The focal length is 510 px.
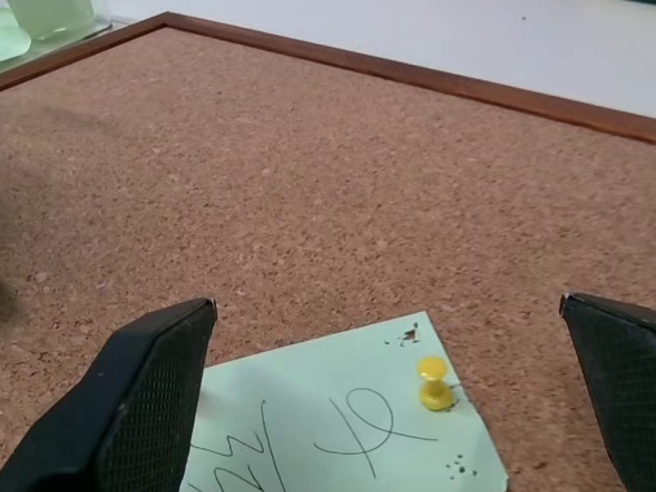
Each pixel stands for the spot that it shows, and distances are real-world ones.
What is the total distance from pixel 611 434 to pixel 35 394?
0.130m

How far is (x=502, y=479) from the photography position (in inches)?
3.99

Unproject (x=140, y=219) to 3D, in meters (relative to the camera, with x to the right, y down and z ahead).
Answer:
(-0.067, -0.009, 0.180)

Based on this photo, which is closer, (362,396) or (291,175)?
(362,396)

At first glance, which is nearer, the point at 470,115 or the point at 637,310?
the point at 637,310

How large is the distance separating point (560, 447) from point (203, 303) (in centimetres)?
8.3

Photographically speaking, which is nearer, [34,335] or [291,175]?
[34,335]

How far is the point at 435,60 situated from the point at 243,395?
21.7 cm

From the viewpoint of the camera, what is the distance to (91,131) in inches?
9.16

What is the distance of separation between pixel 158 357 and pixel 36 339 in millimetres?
91

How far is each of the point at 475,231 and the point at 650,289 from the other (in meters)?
0.053

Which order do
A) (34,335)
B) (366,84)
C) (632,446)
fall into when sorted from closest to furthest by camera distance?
1. (632,446)
2. (34,335)
3. (366,84)

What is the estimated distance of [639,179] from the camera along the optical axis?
0.591 ft

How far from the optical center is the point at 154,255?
16.5 cm

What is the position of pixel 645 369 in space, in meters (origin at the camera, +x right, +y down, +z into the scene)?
(0.047, 0.018, 0.072)

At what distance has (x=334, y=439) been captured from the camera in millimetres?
112

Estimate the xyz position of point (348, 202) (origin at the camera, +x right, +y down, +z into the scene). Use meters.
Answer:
(0.007, -0.015, 0.180)

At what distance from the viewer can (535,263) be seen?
0.496 feet

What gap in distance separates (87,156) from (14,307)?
0.086 metres

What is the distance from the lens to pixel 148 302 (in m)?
0.149

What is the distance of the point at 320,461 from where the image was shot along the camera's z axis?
0.355 feet

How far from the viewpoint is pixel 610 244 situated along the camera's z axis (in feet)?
0.510

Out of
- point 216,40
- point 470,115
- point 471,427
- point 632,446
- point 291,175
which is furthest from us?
point 216,40
